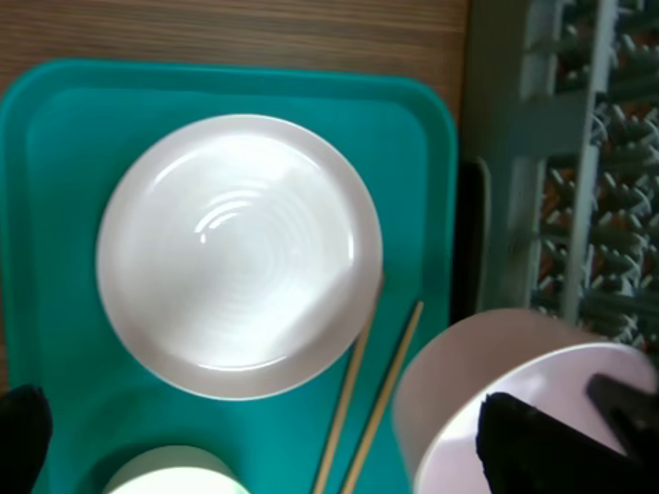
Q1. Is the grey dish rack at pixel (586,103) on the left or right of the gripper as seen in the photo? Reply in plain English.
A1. Hmm, right.

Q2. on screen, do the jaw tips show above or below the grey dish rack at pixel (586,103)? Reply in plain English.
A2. In the picture, the jaw tips are below the grey dish rack at pixel (586,103).

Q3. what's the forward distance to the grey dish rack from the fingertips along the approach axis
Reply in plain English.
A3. About 18.7 cm, forward only.

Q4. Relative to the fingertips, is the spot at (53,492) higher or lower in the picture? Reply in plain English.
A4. In the picture, the spot at (53,492) appears lower than the fingertips.

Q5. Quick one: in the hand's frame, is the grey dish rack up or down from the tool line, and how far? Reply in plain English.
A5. A correction of 3.7 cm up.

